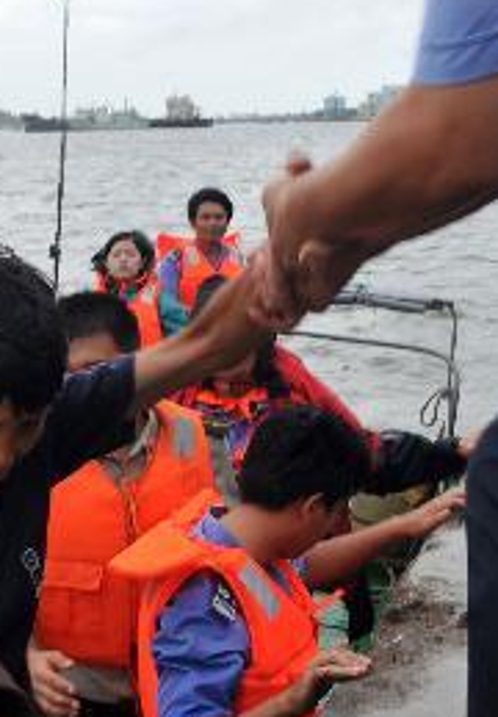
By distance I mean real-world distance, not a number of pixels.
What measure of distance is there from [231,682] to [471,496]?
49.1 inches

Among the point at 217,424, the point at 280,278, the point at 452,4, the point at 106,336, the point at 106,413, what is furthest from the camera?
the point at 217,424

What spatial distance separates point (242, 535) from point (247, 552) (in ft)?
0.17

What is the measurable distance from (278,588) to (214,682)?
0.32 m

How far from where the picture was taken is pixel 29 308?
2.01m

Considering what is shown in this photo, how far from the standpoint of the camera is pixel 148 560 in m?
2.75

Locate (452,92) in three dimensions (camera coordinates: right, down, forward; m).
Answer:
(0.22, -0.29, 1.45)

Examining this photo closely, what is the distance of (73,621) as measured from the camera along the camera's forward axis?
335 centimetres

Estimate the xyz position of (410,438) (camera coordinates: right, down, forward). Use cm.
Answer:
(56, 28, 449)

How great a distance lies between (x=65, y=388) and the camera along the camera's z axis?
7.74ft

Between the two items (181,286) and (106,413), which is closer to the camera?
(106,413)

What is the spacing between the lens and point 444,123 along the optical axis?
57.9 inches

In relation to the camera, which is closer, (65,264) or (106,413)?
(106,413)

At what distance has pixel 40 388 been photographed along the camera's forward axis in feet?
6.53

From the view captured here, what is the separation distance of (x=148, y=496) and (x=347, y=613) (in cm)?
233

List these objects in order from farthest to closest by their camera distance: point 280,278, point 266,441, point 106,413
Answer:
point 266,441 > point 106,413 > point 280,278

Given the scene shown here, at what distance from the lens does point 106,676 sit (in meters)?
3.38

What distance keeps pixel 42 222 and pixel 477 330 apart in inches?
697

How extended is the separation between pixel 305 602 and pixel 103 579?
1.88 ft

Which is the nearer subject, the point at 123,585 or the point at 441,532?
the point at 123,585

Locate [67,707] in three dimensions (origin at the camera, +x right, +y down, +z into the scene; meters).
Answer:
(-0.43, 0.83, 2.98)

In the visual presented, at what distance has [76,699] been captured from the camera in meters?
3.10

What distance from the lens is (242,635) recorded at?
2.81m
